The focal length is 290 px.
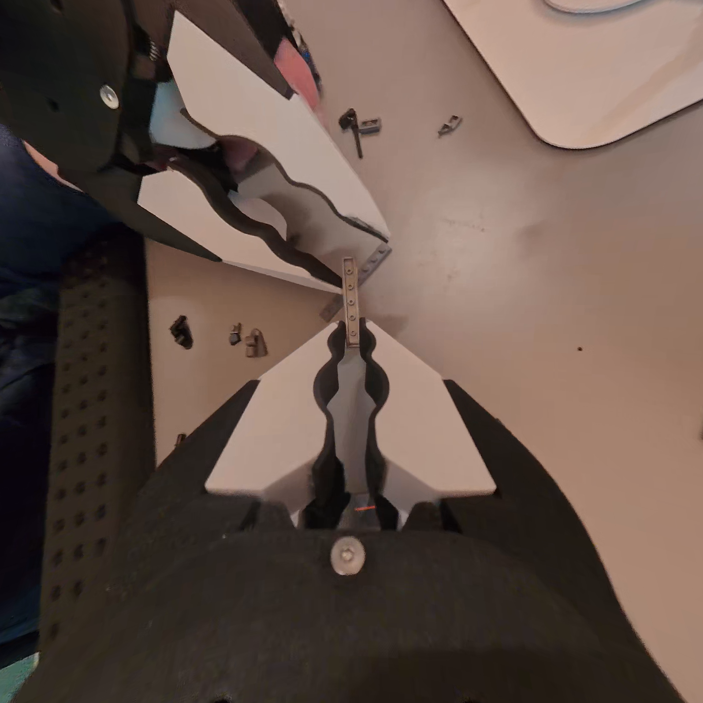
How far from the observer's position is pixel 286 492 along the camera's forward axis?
0.215 feet

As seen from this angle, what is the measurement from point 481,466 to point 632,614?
12.2cm

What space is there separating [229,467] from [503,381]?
138 millimetres

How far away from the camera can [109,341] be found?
0.817 ft

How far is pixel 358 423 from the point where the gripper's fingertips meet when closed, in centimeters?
6.3

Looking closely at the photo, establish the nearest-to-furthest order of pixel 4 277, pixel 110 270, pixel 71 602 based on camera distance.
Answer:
1. pixel 71 602
2. pixel 110 270
3. pixel 4 277

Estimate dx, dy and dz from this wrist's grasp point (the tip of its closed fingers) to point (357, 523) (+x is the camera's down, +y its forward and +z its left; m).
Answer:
(0.110, 0.011, -0.003)

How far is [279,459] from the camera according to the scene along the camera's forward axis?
69mm

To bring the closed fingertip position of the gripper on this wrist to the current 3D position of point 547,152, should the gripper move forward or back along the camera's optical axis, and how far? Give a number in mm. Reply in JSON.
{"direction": "forward", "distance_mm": 19}

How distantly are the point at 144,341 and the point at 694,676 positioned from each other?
0.36 meters

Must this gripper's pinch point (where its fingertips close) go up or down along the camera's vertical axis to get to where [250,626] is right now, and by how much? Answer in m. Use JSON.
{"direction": "down", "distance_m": 0.054}

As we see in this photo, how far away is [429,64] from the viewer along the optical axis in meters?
0.22

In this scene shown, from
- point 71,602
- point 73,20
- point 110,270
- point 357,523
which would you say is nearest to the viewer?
point 73,20

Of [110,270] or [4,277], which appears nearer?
[110,270]

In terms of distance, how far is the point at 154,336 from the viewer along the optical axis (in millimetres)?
260

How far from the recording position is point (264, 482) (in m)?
0.06

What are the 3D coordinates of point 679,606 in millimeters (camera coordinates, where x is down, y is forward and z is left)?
(98, 113, -126)

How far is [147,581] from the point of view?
0.05 meters

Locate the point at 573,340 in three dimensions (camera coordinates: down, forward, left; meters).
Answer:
(-0.005, 0.146, -0.110)

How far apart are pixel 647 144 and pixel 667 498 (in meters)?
0.17

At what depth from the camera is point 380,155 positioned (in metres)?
0.21

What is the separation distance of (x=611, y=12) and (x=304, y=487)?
30.0 cm

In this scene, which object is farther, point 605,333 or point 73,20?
point 605,333

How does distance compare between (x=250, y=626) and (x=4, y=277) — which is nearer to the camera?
(x=250, y=626)

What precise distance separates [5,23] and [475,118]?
8.75 inches

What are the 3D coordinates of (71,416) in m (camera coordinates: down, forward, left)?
(0.053, 0.243, 0.231)

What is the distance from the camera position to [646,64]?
15.9 centimetres
